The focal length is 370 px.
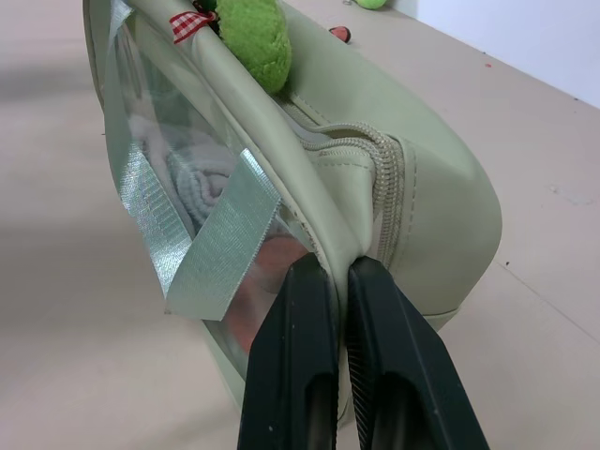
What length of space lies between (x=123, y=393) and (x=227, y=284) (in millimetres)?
113

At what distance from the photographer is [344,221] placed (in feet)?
0.29

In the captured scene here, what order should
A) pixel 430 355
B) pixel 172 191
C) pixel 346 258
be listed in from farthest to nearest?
pixel 172 191
pixel 346 258
pixel 430 355

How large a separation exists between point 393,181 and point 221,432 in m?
0.15

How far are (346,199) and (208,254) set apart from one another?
0.05 m

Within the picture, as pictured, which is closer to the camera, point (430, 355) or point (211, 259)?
point (430, 355)

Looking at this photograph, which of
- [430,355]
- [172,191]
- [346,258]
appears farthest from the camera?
[172,191]

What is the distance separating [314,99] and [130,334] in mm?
164

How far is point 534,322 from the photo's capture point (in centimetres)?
24.9

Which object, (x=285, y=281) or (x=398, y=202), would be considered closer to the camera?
(x=285, y=281)

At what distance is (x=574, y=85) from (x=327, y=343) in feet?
2.08

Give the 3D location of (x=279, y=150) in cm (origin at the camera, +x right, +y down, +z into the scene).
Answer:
(-0.4, -1.9, 9.2)

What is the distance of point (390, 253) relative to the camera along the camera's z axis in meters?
0.11

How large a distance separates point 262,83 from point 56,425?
183 mm

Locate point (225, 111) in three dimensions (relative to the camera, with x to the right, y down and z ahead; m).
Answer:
(-0.020, -0.032, 0.103)

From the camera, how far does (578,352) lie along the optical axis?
0.24 metres

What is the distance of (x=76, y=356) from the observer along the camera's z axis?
19.8cm

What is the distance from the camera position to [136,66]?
0.17 meters

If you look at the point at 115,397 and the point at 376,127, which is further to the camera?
the point at 115,397

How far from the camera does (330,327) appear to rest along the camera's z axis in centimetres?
6.7

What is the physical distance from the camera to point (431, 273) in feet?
0.40

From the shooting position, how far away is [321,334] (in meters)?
0.07

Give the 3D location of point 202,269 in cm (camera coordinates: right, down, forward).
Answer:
(-3.2, 1.5, 12.9)
